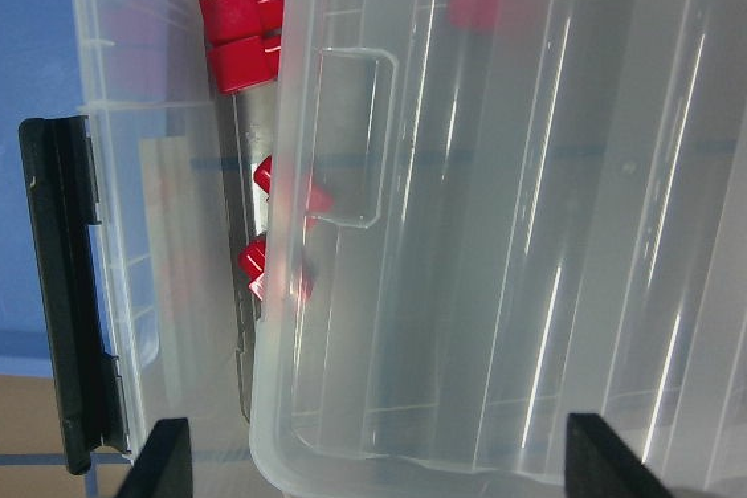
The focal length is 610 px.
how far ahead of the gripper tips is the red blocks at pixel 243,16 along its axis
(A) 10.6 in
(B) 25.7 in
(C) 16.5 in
A
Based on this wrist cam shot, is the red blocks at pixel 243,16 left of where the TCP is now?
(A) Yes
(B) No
A
